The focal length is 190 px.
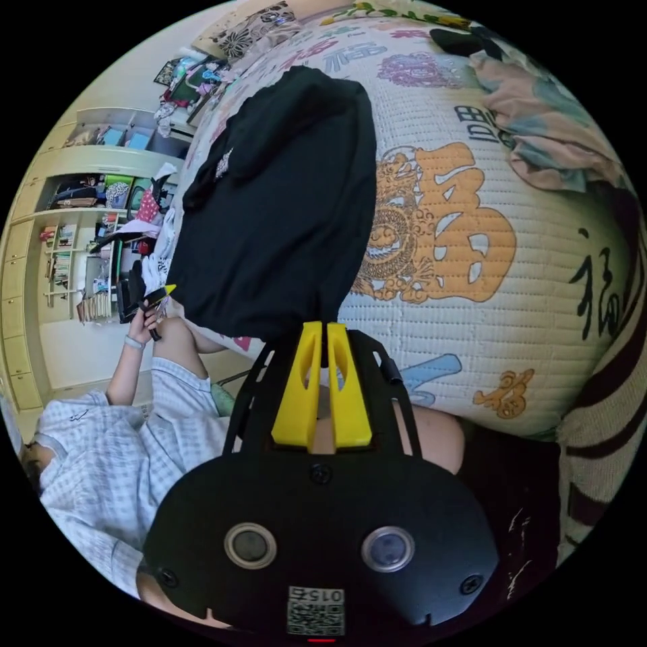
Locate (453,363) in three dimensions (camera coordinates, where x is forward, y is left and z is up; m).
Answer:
(0.128, -0.102, -0.027)

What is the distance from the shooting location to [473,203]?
0.335 feet

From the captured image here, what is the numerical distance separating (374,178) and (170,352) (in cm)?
62.4

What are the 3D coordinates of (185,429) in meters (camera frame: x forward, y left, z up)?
(0.258, 0.253, -0.180)

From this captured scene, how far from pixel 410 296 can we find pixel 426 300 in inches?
0.53

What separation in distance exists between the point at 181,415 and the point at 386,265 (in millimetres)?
448

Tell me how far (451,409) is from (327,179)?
246 millimetres

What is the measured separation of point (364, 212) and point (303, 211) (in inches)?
2.44

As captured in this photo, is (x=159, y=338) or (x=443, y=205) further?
(x=159, y=338)

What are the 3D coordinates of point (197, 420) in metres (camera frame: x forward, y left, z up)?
(0.294, 0.247, -0.176)

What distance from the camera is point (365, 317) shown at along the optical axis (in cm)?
16.7

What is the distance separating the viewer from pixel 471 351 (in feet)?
0.391

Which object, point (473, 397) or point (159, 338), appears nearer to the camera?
point (473, 397)

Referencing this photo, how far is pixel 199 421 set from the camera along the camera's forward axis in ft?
0.954

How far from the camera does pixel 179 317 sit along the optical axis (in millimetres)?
528

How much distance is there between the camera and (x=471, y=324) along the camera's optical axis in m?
0.118

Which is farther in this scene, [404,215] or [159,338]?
[159,338]

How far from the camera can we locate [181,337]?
1.622ft

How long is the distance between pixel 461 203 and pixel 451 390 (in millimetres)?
154

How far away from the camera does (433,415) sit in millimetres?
146

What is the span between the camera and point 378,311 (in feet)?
0.525
